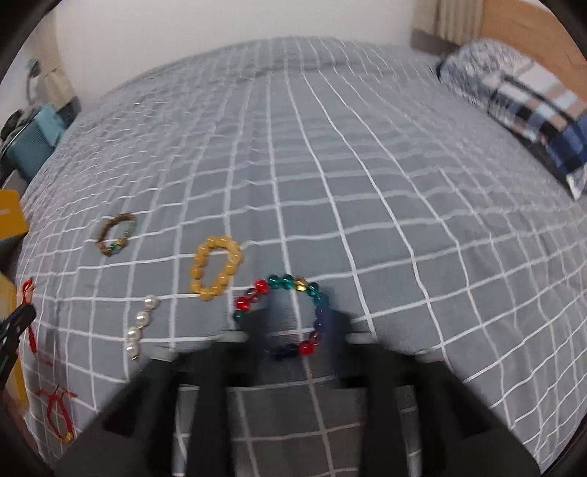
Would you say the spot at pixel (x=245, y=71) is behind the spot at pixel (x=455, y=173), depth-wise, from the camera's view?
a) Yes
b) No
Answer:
a)
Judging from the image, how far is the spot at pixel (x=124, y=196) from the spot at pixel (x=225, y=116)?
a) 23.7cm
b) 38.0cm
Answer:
a)
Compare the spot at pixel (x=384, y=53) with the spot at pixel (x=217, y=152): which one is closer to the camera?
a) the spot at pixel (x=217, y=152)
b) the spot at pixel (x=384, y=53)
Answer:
a)
